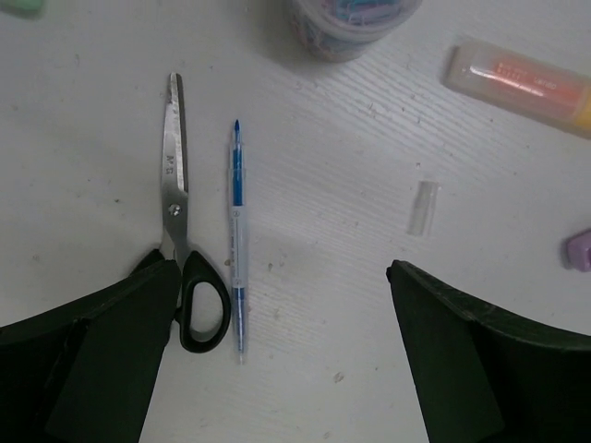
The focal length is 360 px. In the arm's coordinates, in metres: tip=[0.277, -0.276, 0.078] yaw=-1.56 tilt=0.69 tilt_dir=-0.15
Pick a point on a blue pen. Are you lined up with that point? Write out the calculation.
Blue pen: pixel (238, 226)
Going straight down, the gripper lands at: (274, 231)
Error right in the image ≈ -0.020 m
Error up in the image ≈ 0.004 m
Image right, in the arm's axes = (cos(yaw), sin(yaw)) = (cos(-1.56), sin(-1.56)) = (0.011, -1.000)
Image up, in the arm's axes = (-sin(yaw), cos(yaw)) = (1.000, 0.011)
Move = error right · image right + error up · image up = -0.020 · (0.011, -1.000) + 0.004 · (1.000, 0.011) = (0.004, 0.020) m
Target = tip + move = (0.277, -0.276) + (0.004, 0.020) = (0.281, -0.256) m
Distance to move = √(0.004² + 0.020²) = 0.02040 m
Lined up (within 0.02 m)? 0.02040 ≥ 0.02, so no
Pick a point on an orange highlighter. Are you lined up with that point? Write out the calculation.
Orange highlighter: pixel (550, 94)
Going straight down, the gripper lands at: (274, 231)
Error right in the image ≈ 0.154 m
Error up in the image ≈ 0.076 m
Image right, in the arm's axes = (cos(yaw), sin(yaw)) = (cos(-1.56), sin(-1.56)) = (0.011, -1.000)
Image up, in the arm's axes = (-sin(yaw), cos(yaw)) = (1.000, 0.011)
Move = error right · image right + error up · image up = 0.154 · (0.011, -1.000) + 0.076 · (1.000, 0.011) = (0.078, -0.153) m
Target = tip + move = (0.277, -0.276) + (0.078, -0.153) = (0.355, -0.429) m
Distance to move = √(0.078² + (-0.153)²) = 0.172 m
Lined up (within 0.02 m)? 0.172 ≥ 0.02, so no
